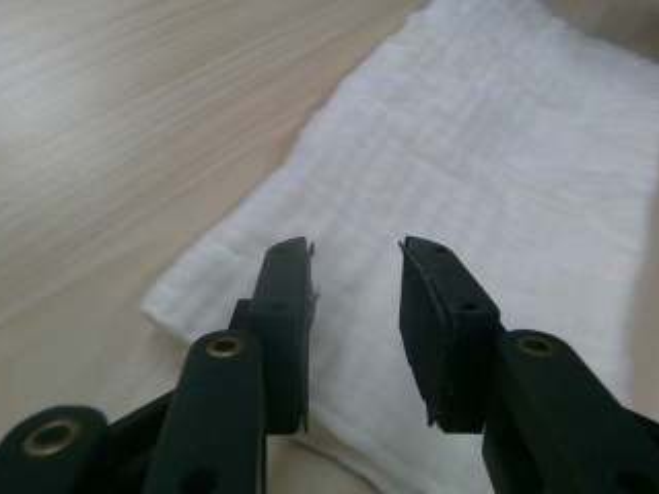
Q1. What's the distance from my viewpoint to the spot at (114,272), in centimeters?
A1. 14.2

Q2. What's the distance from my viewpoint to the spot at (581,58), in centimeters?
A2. 27.4

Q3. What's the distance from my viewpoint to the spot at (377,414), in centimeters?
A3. 13.2

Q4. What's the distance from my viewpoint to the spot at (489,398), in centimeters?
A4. 6.8

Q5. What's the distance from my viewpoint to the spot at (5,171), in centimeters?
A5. 15.6

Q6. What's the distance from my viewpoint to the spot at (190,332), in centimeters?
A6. 13.1

